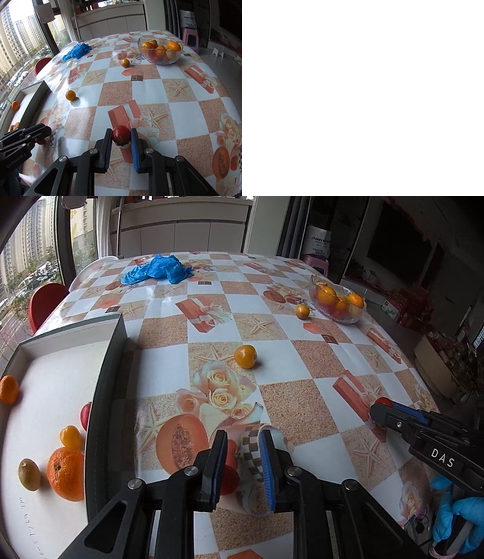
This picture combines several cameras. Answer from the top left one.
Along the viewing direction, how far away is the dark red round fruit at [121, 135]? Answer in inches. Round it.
4
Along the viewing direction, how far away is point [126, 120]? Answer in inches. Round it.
6
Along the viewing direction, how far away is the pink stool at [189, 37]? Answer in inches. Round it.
45
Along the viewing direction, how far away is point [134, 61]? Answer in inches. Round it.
11
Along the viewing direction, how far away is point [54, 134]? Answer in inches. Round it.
6
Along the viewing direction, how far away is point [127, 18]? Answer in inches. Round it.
47
